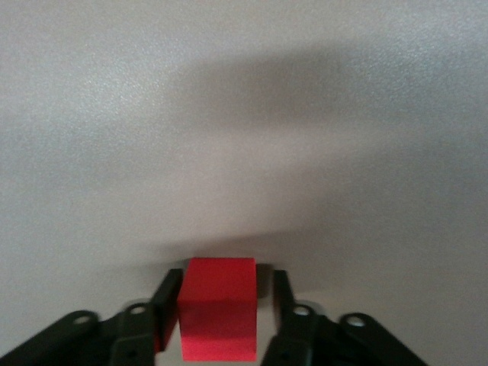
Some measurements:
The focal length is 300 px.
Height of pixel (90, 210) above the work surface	0.0 inches
